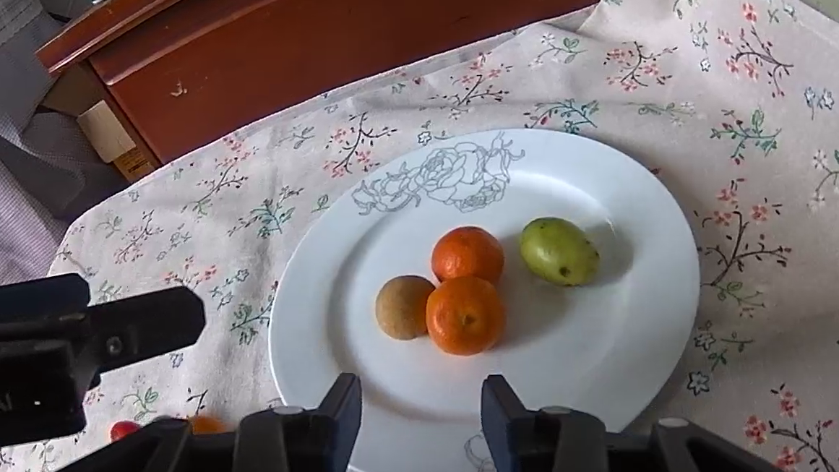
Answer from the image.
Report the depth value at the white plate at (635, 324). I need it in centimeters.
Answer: Around 20.6 centimeters.
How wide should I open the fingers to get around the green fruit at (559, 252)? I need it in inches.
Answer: Around 1.5 inches.
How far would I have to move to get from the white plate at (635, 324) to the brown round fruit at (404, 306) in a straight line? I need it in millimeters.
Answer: Around 98 millimeters.
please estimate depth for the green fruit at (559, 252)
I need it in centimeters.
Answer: Around 22.1 centimeters.
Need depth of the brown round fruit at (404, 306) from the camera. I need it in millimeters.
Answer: Around 232 millimeters.
